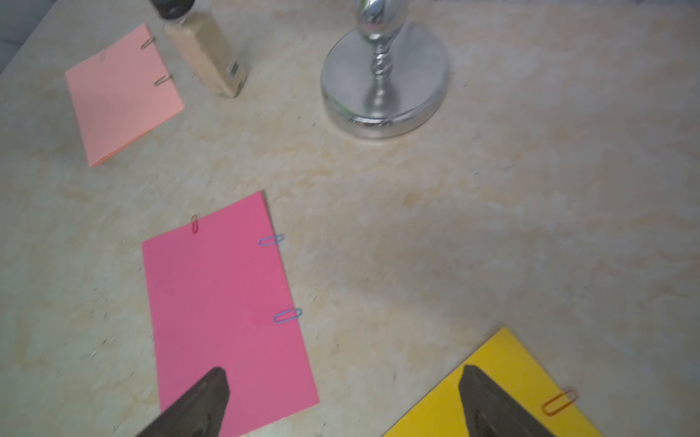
Prompt: Tell me the distance between the camera and the spot at 311,415.
Response: That's 208 mm.

Prompt: Could you work out the distance between the spot at 477,68 and the spot at 268,180?
Response: They're about 268 mm apart.

Prompt: The spot at 477,68 — depth?
Response: Roughly 281 mm.

Prompt: Depth of the spot at 457,373 from the viewer?
Response: That's 200 mm.

Prompt: closest to cam between the spot at 174,99 and the spot at 268,180?
Response: The spot at 268,180, by the look of it.

Prompt: How far is the spot at 211,107 from where the picture was taken?
Response: Estimated at 325 mm.

Prompt: Tell me how far into the scene the spot at 287,148 sits, measured from the camera.
Response: Estimated at 289 mm.

